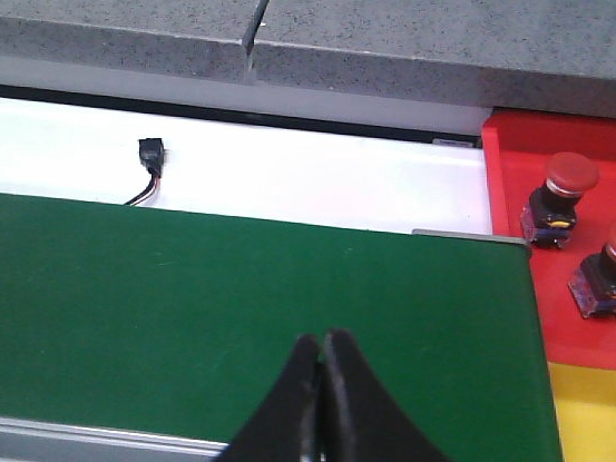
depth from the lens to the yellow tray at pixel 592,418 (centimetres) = 35.4
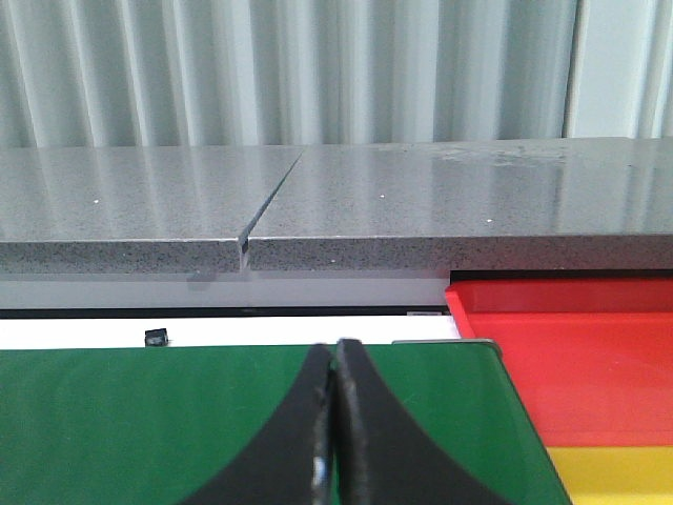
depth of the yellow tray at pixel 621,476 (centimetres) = 33.1
